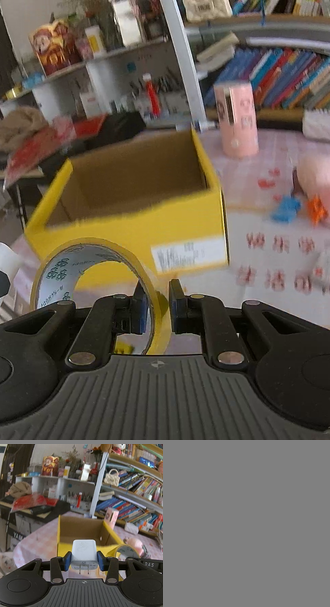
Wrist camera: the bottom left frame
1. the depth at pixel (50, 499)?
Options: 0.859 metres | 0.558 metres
0.859 metres
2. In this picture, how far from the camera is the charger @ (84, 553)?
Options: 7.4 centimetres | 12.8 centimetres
12.8 centimetres
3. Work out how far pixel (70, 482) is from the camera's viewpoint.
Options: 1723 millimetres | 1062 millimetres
1062 millimetres
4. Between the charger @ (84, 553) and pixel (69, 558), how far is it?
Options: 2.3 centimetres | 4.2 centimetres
2.3 centimetres
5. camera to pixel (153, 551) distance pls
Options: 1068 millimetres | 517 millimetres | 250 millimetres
517 millimetres
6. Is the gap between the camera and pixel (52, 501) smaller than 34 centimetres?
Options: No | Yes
No
